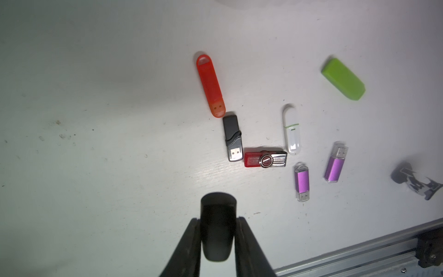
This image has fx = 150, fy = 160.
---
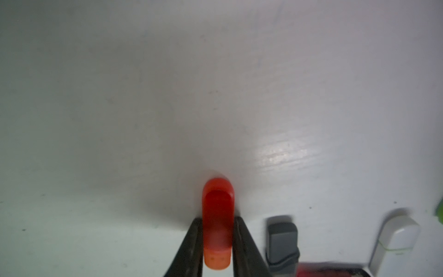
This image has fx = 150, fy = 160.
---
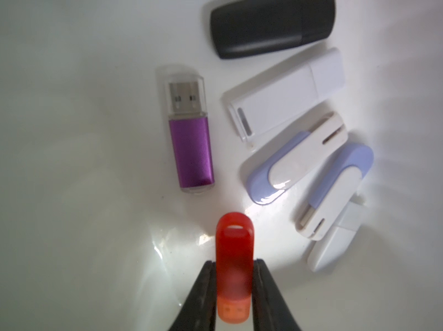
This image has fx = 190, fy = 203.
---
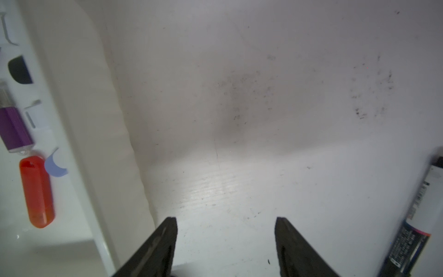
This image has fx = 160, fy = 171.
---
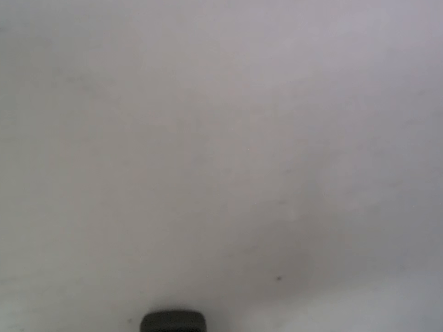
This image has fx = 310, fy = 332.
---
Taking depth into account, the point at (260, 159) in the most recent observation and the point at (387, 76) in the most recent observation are three centimetres apart.
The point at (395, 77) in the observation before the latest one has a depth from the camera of thirteen centimetres.
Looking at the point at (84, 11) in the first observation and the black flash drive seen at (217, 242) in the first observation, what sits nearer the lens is the black flash drive seen at (217, 242) in the first observation.
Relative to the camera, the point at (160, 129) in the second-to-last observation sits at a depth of thirteen centimetres.
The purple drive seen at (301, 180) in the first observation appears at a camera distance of twenty-one centimetres.
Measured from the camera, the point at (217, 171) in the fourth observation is fourteen centimetres away.
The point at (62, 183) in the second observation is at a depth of eight centimetres.
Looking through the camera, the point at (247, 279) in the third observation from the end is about eight centimetres away.
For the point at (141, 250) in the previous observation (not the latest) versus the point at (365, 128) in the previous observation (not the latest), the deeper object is the point at (365, 128) in the previous observation (not the latest).
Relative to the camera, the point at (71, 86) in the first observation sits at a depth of sixteen centimetres.
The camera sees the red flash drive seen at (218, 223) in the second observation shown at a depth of eight centimetres.
